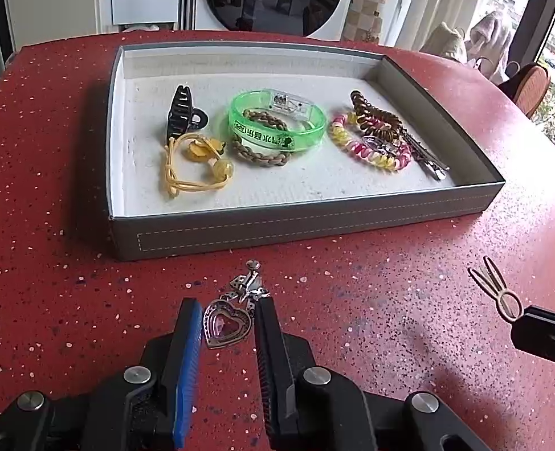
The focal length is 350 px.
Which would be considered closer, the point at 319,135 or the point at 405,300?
the point at 405,300

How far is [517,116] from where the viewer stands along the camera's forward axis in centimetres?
46.0

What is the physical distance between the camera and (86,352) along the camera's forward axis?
0.470 feet

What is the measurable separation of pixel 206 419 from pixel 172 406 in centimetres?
8.0

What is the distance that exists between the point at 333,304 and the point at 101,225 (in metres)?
0.142

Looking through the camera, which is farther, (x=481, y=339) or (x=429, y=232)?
(x=429, y=232)

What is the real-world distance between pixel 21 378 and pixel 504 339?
28.7 cm

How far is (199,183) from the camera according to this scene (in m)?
0.206

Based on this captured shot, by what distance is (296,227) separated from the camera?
0.645ft

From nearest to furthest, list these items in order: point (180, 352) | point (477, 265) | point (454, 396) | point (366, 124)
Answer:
point (180, 352) → point (454, 396) → point (477, 265) → point (366, 124)

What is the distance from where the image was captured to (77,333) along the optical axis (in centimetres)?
14.8

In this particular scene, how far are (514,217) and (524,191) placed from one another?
65mm

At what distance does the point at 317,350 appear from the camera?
0.559ft

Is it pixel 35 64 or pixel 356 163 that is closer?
pixel 356 163

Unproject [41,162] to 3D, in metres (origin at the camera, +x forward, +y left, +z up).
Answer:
(0.213, 0.171, 0.047)

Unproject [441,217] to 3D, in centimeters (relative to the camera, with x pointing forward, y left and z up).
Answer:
(25.0, -12.6, 0.6)

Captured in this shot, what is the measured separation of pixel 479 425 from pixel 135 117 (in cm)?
32.2

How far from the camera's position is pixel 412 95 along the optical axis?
33.7 cm

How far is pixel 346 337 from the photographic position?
0.178 meters

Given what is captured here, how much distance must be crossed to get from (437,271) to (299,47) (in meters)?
0.252

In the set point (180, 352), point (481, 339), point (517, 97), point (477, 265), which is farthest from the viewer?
point (517, 97)

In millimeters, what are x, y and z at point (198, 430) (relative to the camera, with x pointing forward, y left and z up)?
(134, 32, -91)

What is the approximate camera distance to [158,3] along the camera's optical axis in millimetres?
983
